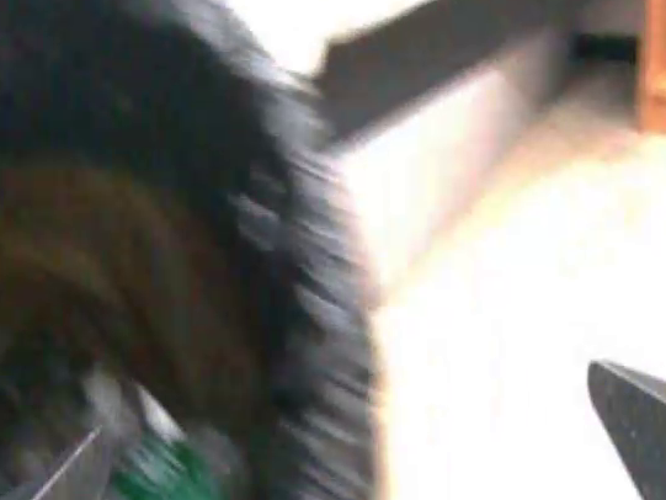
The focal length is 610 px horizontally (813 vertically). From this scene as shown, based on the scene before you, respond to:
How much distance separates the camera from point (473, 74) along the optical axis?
97.7cm

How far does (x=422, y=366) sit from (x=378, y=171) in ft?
0.756

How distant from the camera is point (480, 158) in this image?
1.090 m

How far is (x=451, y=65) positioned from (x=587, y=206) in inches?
10.62

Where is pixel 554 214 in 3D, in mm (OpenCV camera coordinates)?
(343, -39, 956)

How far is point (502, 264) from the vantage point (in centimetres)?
87.7

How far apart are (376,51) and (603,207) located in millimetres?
412

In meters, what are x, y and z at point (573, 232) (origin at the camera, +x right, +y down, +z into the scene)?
(0.354, -0.018, 0.911)

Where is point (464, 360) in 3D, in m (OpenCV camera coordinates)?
(0.159, 0.101, 0.735)

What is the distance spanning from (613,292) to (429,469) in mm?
336

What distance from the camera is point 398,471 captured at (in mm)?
621

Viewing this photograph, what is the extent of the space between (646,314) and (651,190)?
0.274 m

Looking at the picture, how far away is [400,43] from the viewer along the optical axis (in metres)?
0.847

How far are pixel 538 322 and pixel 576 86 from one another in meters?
0.697

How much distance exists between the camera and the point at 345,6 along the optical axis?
27.73 inches

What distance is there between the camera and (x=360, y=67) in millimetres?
802

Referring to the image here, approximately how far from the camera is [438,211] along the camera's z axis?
100.3 centimetres

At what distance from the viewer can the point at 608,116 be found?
1.186 m
